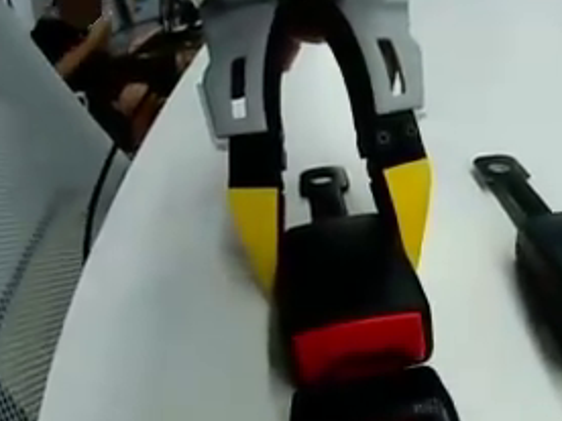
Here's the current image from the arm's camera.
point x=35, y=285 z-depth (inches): 8.9
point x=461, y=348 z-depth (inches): 5.9
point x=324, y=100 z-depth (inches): 15.9
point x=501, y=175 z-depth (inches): 9.0
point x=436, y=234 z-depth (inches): 8.3
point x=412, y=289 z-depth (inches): 5.5
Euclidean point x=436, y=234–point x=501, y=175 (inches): 2.5
